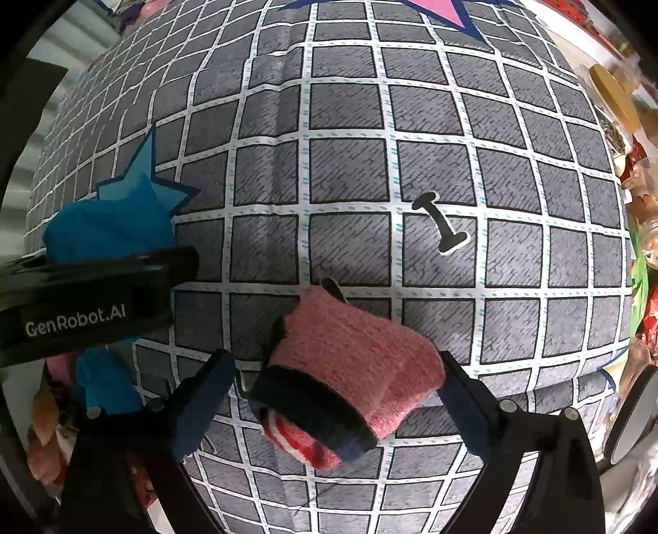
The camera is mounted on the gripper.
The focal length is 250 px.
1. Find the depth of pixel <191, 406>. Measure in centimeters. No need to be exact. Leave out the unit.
8
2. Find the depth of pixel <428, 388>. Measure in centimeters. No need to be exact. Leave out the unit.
9
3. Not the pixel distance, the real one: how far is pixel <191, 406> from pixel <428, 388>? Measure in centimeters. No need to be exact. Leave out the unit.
9
